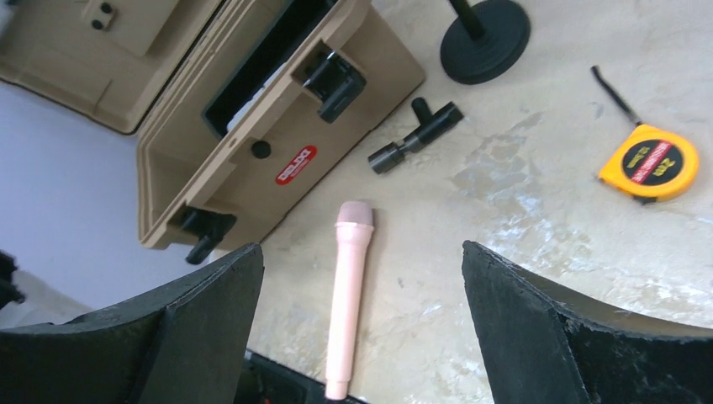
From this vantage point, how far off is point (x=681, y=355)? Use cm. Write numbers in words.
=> five centimetres
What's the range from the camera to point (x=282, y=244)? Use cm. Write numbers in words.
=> fifty-eight centimetres
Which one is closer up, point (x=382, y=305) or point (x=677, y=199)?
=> point (x=677, y=199)
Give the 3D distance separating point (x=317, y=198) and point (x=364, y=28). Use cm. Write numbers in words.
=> twenty-six centimetres
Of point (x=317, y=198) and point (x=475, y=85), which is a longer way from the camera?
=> point (x=317, y=198)
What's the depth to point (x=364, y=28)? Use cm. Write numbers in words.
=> thirty-eight centimetres
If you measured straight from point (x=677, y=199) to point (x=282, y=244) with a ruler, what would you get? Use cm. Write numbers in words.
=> forty-nine centimetres
